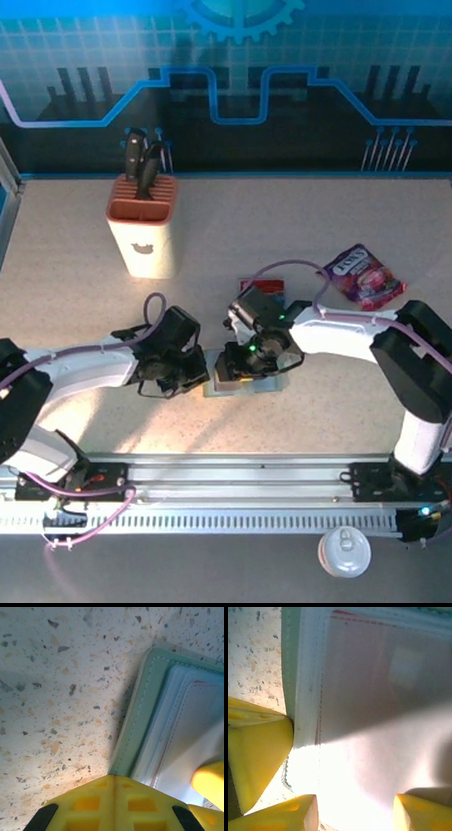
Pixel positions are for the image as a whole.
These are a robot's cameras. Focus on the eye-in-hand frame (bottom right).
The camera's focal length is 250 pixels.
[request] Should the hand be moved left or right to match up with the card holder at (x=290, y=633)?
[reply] left
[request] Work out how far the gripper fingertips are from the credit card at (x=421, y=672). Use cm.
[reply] 5.4 cm
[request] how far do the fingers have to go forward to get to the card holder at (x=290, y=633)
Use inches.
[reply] 1.2 in
